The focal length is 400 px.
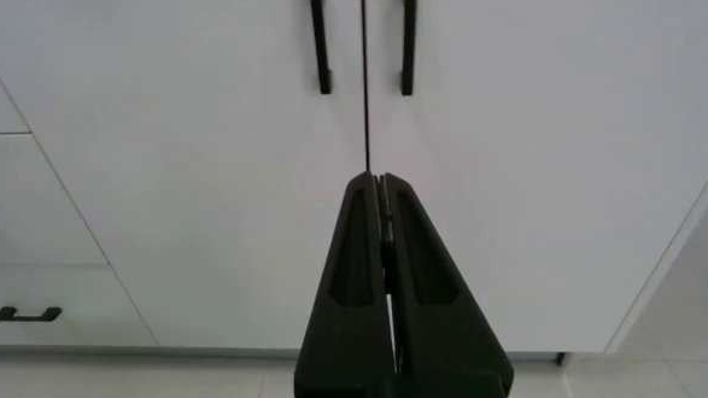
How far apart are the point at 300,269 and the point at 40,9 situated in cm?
45.0

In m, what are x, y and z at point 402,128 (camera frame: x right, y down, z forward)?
(0.057, -0.084, 0.469)

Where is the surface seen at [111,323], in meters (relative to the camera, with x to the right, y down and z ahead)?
(-0.469, 0.242, 0.752)

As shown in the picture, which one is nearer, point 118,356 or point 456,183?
point 456,183

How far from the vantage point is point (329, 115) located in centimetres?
45.9

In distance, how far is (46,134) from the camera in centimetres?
48.6

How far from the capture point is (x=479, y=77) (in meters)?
0.431

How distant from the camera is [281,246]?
59.2 cm

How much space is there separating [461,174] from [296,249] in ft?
0.870

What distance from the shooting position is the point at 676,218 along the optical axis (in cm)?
52.2

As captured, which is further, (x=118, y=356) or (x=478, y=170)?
(x=118, y=356)

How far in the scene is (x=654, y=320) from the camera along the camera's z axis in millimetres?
782

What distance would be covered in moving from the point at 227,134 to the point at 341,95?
14.9cm

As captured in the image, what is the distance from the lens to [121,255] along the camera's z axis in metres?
0.621

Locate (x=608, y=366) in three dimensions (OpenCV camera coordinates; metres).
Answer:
(0.471, 0.310, 0.727)

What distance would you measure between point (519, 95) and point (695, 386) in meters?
0.655

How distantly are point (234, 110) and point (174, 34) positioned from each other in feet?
0.323

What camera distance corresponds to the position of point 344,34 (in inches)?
15.84

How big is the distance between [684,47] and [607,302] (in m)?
0.426

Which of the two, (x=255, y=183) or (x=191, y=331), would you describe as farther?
(x=191, y=331)

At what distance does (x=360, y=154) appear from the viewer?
49.1 cm
